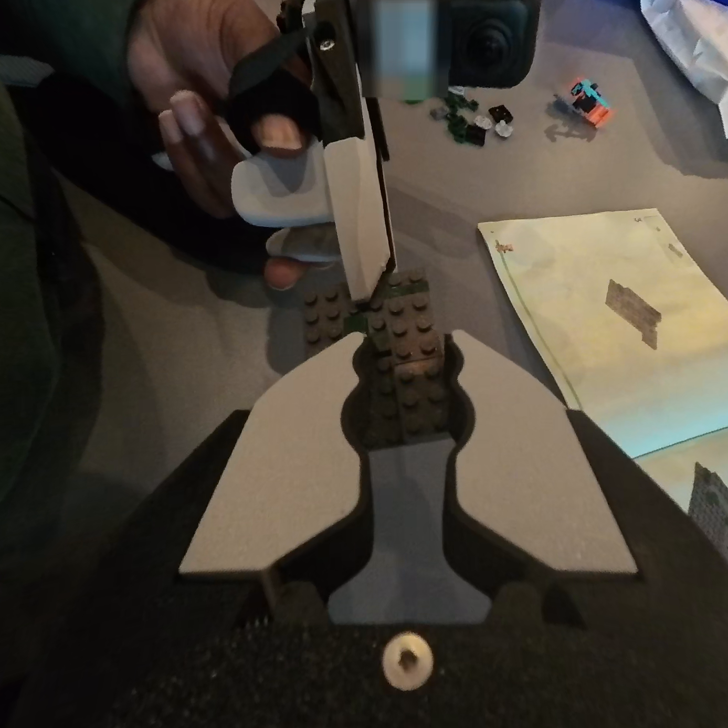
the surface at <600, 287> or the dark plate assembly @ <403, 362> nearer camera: The dark plate assembly @ <403, 362>
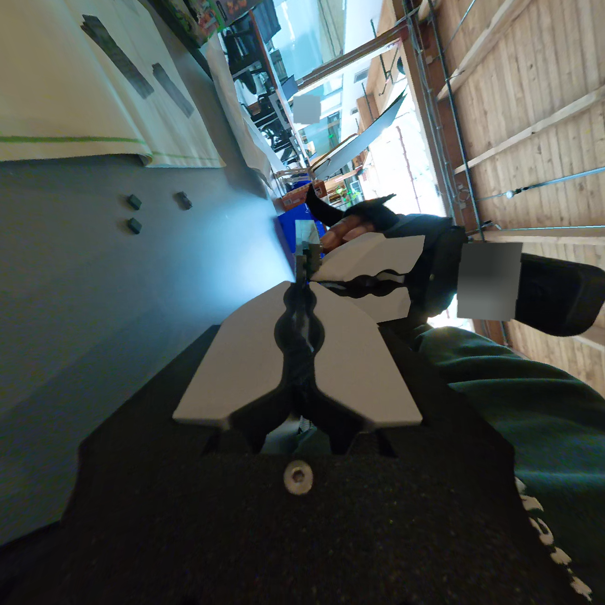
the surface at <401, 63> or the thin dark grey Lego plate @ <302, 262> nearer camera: The thin dark grey Lego plate @ <302, 262>
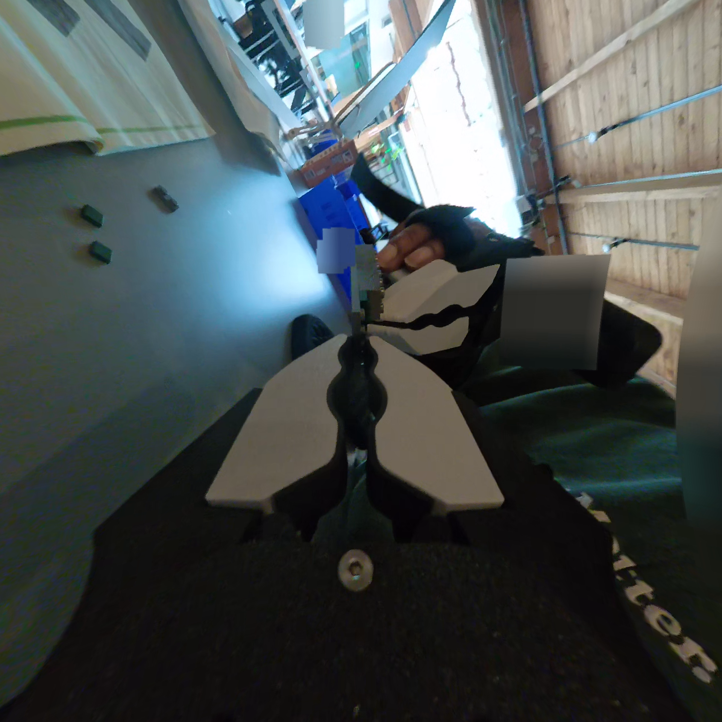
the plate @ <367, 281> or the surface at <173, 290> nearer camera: The plate @ <367, 281>
